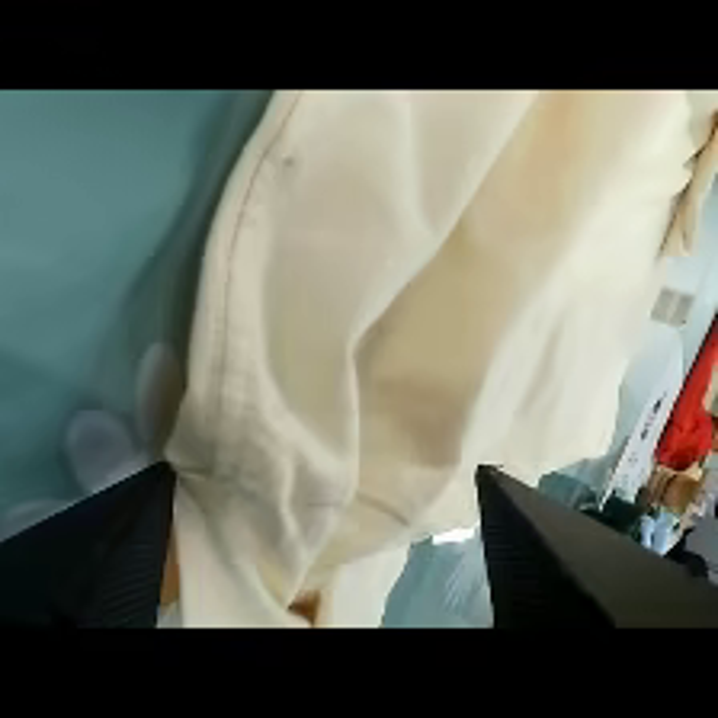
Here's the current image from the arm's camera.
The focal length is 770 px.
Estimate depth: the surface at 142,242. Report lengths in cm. 14.1
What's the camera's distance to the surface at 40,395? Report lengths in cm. 13.6
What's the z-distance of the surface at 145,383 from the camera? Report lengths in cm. 15.5
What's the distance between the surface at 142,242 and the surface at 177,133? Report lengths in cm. 2.1
